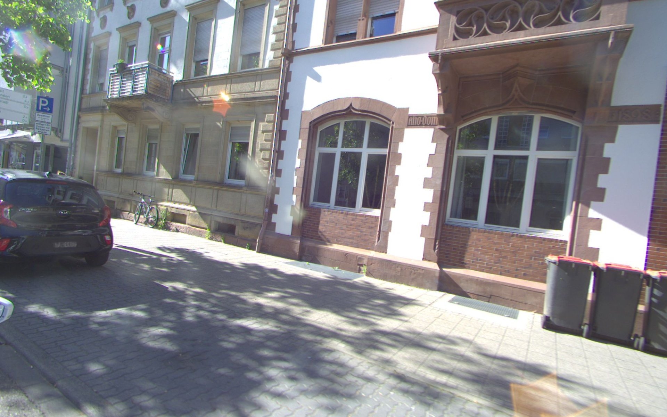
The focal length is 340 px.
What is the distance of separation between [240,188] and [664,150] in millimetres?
8905

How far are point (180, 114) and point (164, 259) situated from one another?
20.5 ft

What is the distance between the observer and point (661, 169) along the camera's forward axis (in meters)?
5.10

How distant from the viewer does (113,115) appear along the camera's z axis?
45.6 feet

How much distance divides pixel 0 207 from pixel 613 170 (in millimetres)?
8990

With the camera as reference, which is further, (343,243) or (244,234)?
(244,234)

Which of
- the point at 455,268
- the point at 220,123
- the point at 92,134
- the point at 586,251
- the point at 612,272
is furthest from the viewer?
the point at 92,134

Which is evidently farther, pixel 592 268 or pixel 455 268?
pixel 455 268

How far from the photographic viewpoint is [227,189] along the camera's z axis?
10092 millimetres

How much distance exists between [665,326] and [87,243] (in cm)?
836

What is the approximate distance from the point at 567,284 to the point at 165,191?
11519mm

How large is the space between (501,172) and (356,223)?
10.8 feet

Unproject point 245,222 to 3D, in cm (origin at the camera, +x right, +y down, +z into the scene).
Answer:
(-250, 12, 960)

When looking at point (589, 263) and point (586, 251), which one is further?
point (586, 251)

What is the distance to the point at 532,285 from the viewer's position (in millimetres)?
5974

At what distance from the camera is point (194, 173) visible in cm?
1288

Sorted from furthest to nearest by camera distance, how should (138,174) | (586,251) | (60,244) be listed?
(138,174) → (586,251) → (60,244)

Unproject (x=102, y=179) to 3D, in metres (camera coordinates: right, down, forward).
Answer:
(-9.56, -1.50, 14.10)

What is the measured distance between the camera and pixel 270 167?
365 inches

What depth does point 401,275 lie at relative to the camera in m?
7.07

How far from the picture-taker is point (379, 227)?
298 inches

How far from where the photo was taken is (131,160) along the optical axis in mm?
13061

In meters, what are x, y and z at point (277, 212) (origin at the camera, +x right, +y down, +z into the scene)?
(-1.51, -0.15, 9.01)
